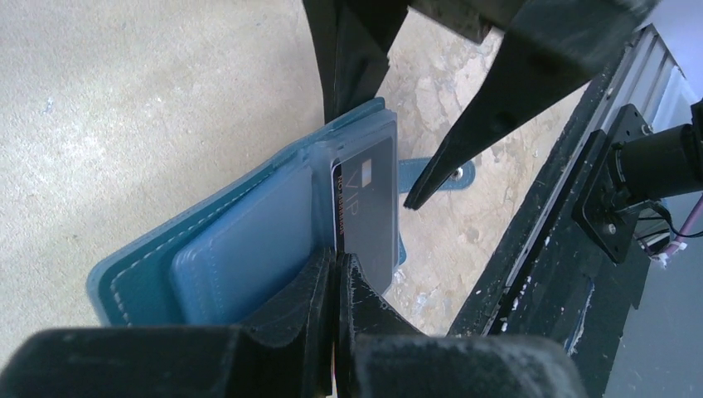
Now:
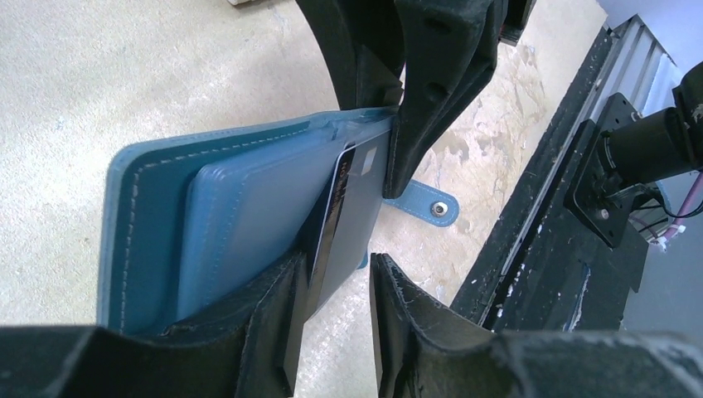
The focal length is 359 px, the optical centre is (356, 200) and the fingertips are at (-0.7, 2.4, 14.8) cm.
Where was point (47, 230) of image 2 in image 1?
[31, 224]
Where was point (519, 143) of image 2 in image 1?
[531, 151]
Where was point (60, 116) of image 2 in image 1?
[49, 97]
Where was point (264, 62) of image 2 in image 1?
[276, 50]
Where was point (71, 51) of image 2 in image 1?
[64, 24]
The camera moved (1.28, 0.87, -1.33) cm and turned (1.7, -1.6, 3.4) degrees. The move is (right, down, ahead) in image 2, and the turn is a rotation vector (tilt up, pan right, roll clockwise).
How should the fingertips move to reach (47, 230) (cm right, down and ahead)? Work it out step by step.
In image 1: (31, 224)
Lens distortion: small
Without the rotation = (31, 224) rotated by (-1.7, 1.6, -3.4) degrees = (50, 253)
Parallax in y = 253 - 230 = 23 px
Pixels from centre = 253 - 200 = 53 px
Depth = (focal length * move down - pixels from centre * move ahead) / parallax = (359 * 0.87 - 53 * (-1.33)) / 23 = (312.33 - (-70.49)) / 23 = 382.82 / 23 = 16.6 cm
Right of the camera ≈ -14.5 cm
Down from the camera ≈ 1.4 cm
From the fingertips = (right, down, depth) - fingertips = (-14.5, 1.4, 16.6) - (-0.7, 2.4, 14.8) = (-13.8, -1.0, 1.8) cm
Between the fingers? no
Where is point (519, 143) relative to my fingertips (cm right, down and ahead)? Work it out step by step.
In image 1: (531, 151)
Lens distortion: small
Without the rotation = (531, 151) rotated by (-1.7, 1.6, -3.4) degrees = (540, 151)
Parallax in x = 540 - 519 = 21 px
Pixels from centre = 540 - 356 = 184 px
Depth = (focal length * move right - pixels from centre * move ahead) / parallax = (359 * 1.28 - 184 * (-1.33)) / 21 = (459.52 - (-244.72)) / 21 = 704.24 / 21 = 33.5 cm
Right of the camera = (x - centre x) * depth / focal length = (519 - 356) * 33.5 / 359 = 15.2 cm
Down from the camera = (y - centre y) * depth / focal length = (143 - 200) * 33.5 / 359 = -5.3 cm
From the fingertips = (right, down, depth) - fingertips = (15.2, -5.3, 33.5) - (-0.7, 2.4, 14.8) = (15.9, -7.7, 18.7) cm
Between the fingers? no
